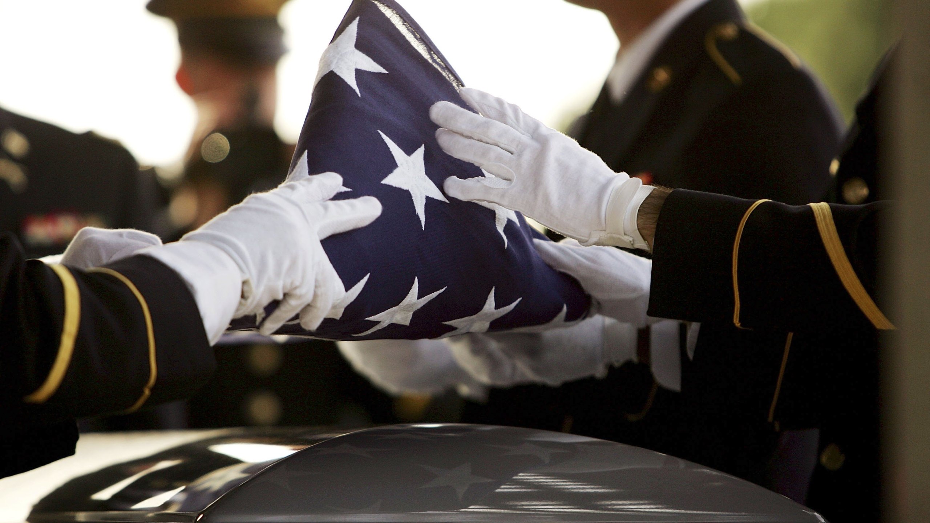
9.1 inches wide hole, the dark dress uniform sleeve @ [766, 262] pass or not Yes
Looking at the picture, what's the actual width of the white glove @ [270, 253]? Spell it out. Five inches
Could you tell me how long the white star on flag @ [412, 178] is in the real world? Spell it out. Four inches
I'm trying to figure out if the dark dress uniform sleeve @ [766, 262] or the white glove @ [270, 253] is closer to the camera. Which? The white glove
How far does the camera sit from the white star on flag @ [412, 178]? Spell it out. Forty-five inches
